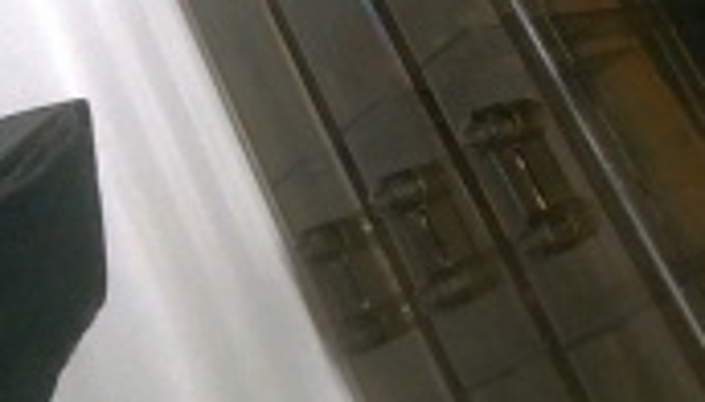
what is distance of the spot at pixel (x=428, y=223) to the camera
22.0 centimeters
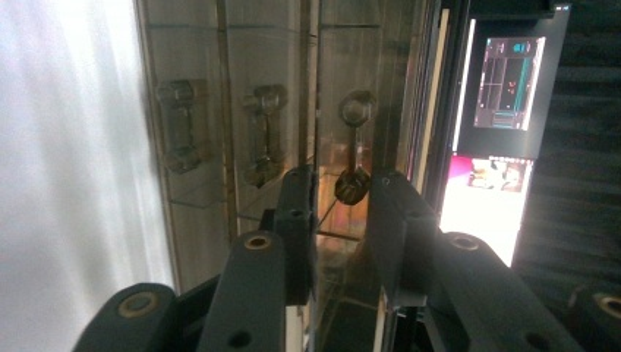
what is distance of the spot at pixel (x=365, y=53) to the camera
8.5 centimeters
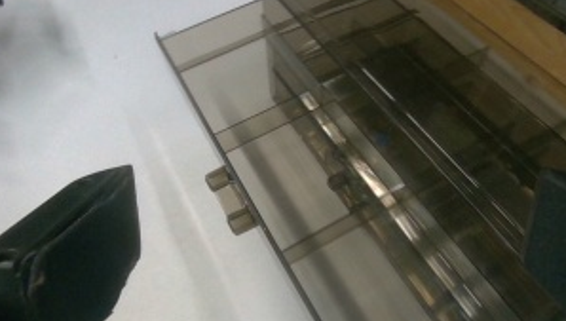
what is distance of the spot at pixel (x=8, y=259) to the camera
5.6 centimeters
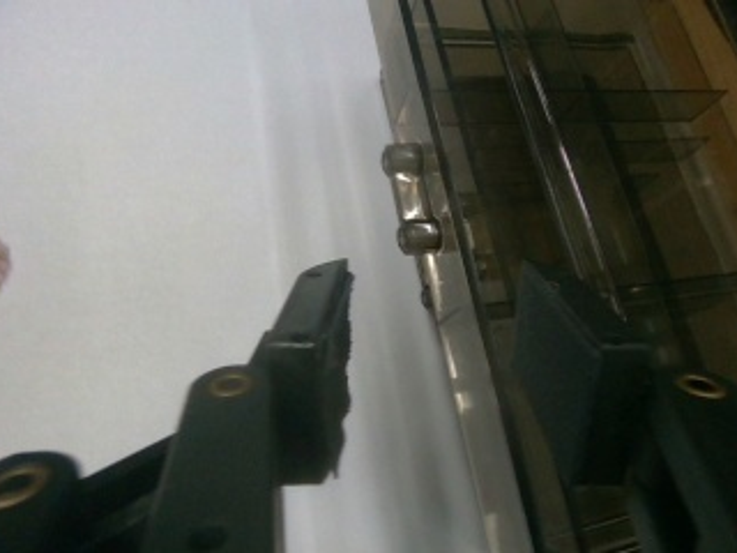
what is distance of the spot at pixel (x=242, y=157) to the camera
23.9 centimeters
